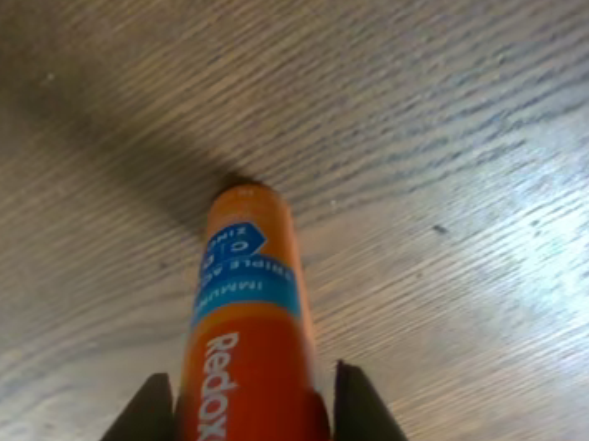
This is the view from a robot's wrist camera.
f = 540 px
**Question:** Distance of the spot at 505,347 from the lens? Report lengths in centimeters.
**Answer:** 20.6 cm

**Question:** What depth does the camera see the spot at 520,290 at? Report lengths in centimeters.
**Answer:** 19.6 cm

**Question:** So how far away from us is the spot at 53,408 in this picture? Report lengths in centimeters.
**Answer:** 19.9 cm

**Question:** Let me know how far beyond the spot at 503,7 the spot at 468,282 sits along the viewing direction. Report lengths in centimeters.
**Answer:** 3.6 cm

